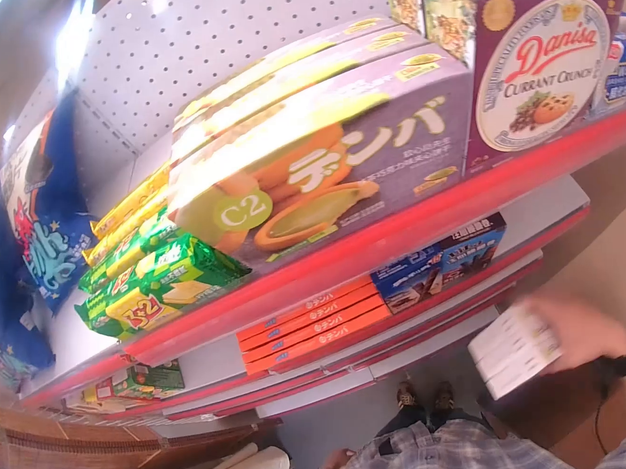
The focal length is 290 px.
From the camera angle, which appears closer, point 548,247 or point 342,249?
point 342,249

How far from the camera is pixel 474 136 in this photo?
136mm

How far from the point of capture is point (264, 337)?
0.396 m

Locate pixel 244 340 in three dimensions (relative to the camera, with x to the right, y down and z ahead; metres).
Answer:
(-0.107, 0.153, 0.406)

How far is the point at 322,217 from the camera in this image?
0.157 metres

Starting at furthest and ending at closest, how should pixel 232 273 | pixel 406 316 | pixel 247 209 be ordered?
pixel 406 316, pixel 232 273, pixel 247 209

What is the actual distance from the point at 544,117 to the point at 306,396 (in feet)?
4.811

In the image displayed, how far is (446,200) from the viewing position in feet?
0.585

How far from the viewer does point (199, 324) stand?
0.214 meters

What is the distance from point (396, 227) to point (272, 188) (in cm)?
9.4

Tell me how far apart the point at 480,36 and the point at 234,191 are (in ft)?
0.391

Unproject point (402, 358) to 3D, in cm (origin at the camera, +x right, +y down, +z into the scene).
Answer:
(38.7, 56.5, 119.6)

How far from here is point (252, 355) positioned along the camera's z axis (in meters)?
0.384

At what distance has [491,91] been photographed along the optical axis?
10.9cm

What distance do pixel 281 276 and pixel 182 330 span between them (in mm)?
103

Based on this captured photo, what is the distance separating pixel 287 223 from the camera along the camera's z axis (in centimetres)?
15.1

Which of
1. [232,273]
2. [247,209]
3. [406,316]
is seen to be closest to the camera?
[247,209]

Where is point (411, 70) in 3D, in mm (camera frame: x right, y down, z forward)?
(38, -70, 103)

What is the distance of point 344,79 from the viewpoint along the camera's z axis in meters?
0.113

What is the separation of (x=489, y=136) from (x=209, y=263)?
179mm

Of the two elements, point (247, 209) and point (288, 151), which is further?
point (247, 209)

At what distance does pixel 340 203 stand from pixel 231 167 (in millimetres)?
64

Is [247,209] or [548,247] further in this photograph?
[548,247]
